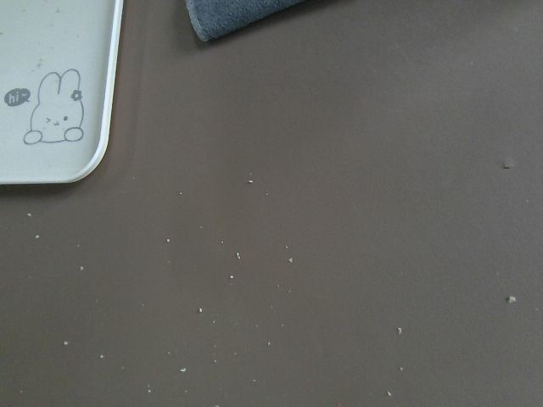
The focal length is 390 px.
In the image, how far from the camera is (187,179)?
28.3 centimetres

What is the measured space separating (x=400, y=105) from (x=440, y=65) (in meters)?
0.035

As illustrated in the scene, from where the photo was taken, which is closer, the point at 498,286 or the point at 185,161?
the point at 498,286

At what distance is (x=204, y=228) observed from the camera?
273 mm

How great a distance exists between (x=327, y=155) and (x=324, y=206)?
0.111ft

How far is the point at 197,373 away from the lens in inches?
10.15

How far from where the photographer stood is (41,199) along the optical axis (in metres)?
0.315

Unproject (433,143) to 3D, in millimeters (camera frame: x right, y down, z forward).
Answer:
(99, -36, 241)

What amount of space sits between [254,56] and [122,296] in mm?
198

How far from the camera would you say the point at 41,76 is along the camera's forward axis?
1.102 ft

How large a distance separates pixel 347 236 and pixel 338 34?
0.139m

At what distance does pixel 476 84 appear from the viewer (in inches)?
9.45

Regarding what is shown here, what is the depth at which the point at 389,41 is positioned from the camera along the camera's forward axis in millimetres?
259

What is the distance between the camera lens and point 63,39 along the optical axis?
33.6 centimetres

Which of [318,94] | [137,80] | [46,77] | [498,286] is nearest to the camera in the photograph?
[498,286]

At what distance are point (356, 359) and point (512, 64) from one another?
201 millimetres

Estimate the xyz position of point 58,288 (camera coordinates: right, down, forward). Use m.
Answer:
(-0.163, 0.066, 0.298)

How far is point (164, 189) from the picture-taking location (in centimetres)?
28.7

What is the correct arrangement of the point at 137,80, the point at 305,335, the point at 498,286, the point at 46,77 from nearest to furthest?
the point at 498,286 → the point at 305,335 → the point at 137,80 → the point at 46,77

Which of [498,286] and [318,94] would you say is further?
[318,94]

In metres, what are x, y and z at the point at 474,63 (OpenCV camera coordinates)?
(0.125, -0.086, 0.242)

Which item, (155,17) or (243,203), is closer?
(243,203)

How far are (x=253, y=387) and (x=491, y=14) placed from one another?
27.7cm
